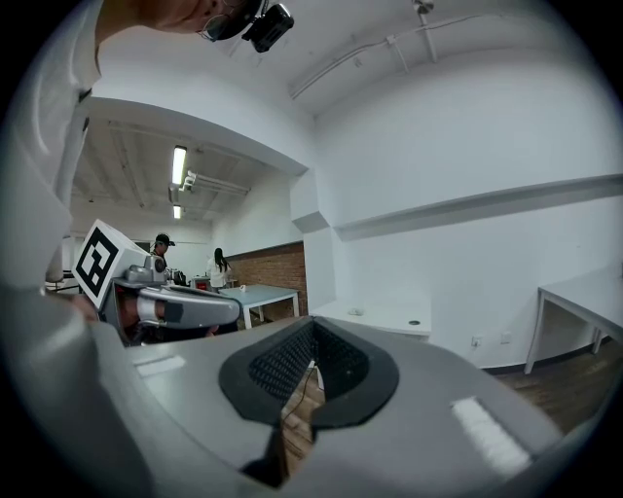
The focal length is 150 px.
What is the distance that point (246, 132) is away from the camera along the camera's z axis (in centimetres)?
97.2

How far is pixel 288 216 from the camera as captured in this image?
2.055 metres

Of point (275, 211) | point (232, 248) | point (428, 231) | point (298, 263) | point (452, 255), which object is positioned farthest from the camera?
point (232, 248)

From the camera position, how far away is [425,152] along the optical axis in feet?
2.898

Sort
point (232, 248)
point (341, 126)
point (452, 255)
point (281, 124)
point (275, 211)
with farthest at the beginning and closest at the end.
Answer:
point (232, 248) > point (275, 211) > point (341, 126) > point (281, 124) > point (452, 255)

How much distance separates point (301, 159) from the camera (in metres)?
1.417

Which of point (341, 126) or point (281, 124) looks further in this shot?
point (341, 126)

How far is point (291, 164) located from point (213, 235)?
5.543m

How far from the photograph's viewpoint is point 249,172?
2.950 m

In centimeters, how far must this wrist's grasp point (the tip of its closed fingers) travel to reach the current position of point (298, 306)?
204.7

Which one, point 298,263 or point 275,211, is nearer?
point 298,263

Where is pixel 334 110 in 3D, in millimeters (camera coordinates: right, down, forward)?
(235, -1725, 1503)

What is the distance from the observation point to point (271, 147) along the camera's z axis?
3.761 feet

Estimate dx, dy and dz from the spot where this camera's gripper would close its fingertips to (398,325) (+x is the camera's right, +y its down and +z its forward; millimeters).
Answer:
(444, 378, 556)

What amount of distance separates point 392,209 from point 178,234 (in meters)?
6.777

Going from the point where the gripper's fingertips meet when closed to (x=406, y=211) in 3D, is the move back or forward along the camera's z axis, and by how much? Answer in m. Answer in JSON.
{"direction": "forward", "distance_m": 0.963}

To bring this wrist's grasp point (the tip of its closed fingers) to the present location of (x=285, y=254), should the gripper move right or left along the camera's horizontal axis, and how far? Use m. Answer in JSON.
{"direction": "left", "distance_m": 0.466}

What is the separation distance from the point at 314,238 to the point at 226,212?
398.8 centimetres

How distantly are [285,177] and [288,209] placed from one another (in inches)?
23.01

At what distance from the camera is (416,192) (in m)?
0.951

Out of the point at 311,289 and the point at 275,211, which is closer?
the point at 311,289

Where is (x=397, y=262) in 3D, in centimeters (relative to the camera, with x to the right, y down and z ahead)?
(70.0, 15.6, 116.6)

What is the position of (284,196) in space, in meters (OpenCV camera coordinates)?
(-0.478, -0.720, 2.159)

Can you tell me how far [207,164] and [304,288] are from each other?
3059 millimetres

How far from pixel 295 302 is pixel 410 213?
1710mm

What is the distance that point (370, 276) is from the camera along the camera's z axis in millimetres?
1326

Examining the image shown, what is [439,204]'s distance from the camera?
902 millimetres
